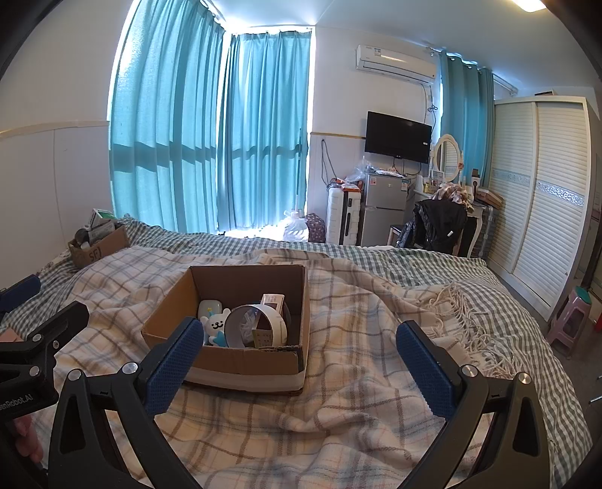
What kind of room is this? a bedroom
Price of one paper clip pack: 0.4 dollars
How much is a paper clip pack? A paper clip pack costs 0.4 dollars.
Can you tell how much farther the camera is from the checked sheet near [432, 263] than from the plaid blanket near [358, 394] (inches)? About 14.4 inches
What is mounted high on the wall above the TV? an air conditioner
Depth check: is the spot at pixel [358, 82] in front of the small carton near [272, 301] from the camera's point of view? Return a boolean. False
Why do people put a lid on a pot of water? A lid traps heat so the water boils faster.
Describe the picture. A gripper's blue-padded jaws frame an open cardboard box of small items on a plaid-covered bed, with teal curtains, a TV, a small fridge and a wardrobe behind.
